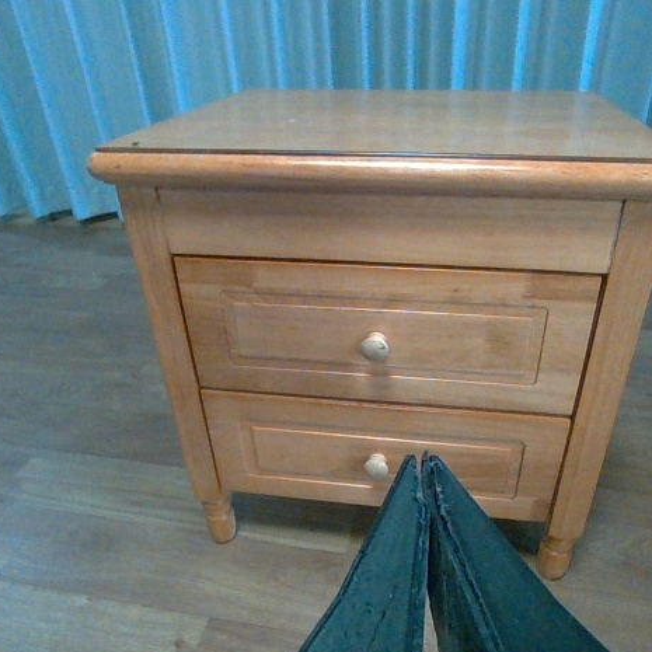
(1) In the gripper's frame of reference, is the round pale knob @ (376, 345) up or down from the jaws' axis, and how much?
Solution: Down by 18.3 cm
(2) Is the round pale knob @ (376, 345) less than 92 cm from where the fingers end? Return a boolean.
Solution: True
